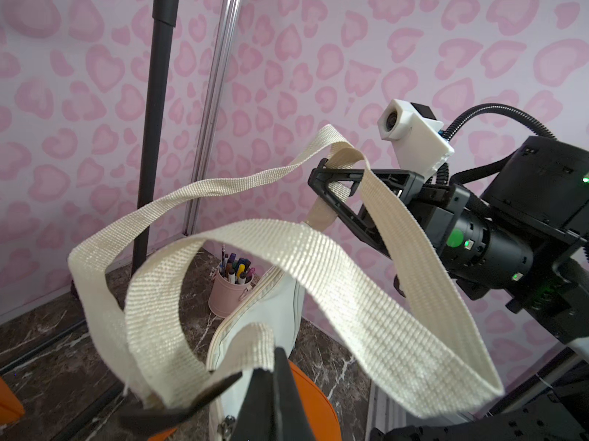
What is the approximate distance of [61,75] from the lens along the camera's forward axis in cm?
38.6

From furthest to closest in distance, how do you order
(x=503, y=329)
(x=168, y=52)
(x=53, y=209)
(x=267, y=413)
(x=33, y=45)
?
(x=503, y=329)
(x=53, y=209)
(x=33, y=45)
(x=168, y=52)
(x=267, y=413)

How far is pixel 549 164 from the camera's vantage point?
0.214 m

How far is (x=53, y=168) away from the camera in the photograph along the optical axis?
430 millimetres

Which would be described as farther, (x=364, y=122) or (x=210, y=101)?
(x=210, y=101)

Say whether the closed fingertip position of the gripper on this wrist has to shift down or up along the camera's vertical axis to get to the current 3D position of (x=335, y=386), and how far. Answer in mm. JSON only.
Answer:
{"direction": "down", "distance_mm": 325}

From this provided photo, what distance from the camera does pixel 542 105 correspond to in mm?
508

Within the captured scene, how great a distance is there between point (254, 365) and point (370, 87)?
0.638 m

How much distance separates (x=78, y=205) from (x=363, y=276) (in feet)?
2.124

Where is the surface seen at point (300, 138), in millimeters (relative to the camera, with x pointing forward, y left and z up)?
(675, -12, 208)

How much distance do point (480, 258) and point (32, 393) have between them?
2.138ft

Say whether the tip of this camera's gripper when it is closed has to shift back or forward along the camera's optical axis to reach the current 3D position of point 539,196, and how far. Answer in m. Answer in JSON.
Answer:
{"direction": "forward", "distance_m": 0.124}

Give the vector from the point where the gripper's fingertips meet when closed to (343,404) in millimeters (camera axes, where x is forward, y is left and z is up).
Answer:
(485, -117, -345)

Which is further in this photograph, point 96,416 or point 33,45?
point 96,416

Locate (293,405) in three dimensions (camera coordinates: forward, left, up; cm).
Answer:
(6.6, 0.1, -4.6)

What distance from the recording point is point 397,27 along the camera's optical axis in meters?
0.544

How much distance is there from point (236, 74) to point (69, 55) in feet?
1.276

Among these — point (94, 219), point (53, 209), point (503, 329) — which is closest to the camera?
point (53, 209)

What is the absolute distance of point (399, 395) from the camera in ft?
0.258

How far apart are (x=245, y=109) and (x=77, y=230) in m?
0.512

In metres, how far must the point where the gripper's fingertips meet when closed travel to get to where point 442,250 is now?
0.186

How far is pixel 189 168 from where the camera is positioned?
2.508 ft

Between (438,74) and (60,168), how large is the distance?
78.4 centimetres

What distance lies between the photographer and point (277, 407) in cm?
6.6

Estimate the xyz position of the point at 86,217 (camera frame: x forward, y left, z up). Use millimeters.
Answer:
(528, 482, 8)

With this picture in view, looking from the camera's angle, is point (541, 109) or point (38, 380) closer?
point (38, 380)

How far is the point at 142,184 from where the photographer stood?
1.160ft
